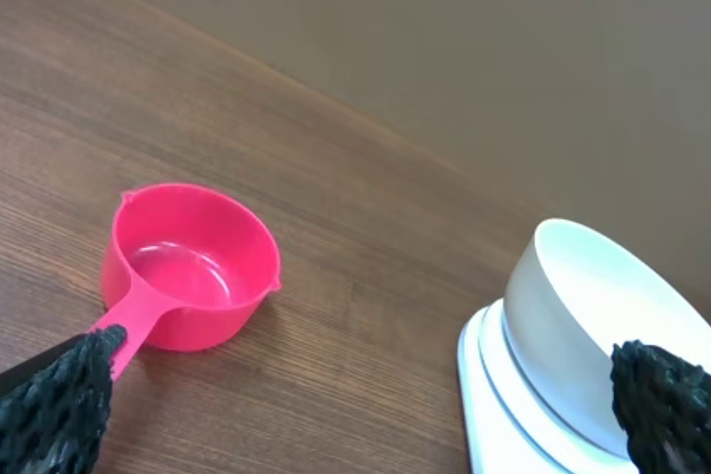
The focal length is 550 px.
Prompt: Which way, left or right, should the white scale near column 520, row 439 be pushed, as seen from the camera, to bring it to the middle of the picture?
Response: left

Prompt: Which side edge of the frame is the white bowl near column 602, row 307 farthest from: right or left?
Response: left

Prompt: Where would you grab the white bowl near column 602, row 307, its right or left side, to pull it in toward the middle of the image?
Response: left

